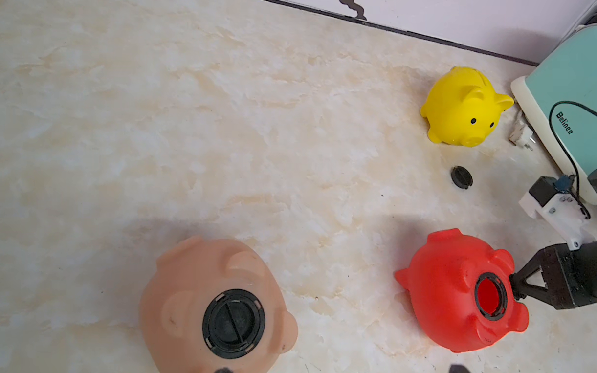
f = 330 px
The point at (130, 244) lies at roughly 13.3 inches from the camera.
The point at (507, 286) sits 12.2 inches from the camera.
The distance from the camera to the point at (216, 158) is 16.0 inches.
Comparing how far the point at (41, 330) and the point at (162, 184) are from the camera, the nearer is the point at (41, 330).
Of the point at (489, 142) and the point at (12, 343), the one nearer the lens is the point at (12, 343).
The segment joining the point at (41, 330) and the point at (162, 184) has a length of 6.1 inches.
